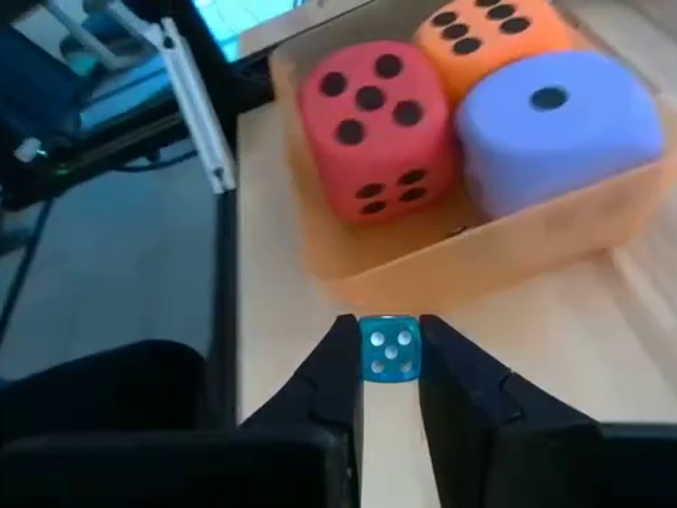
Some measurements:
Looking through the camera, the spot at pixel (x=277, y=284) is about 12.5in away.
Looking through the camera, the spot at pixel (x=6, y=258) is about 83.6in away.
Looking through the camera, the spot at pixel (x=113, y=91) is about 102.4in away.
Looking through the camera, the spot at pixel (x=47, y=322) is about 68.6in away.
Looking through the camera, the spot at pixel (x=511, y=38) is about 9.8in away.
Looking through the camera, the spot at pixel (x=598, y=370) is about 8.4in away.
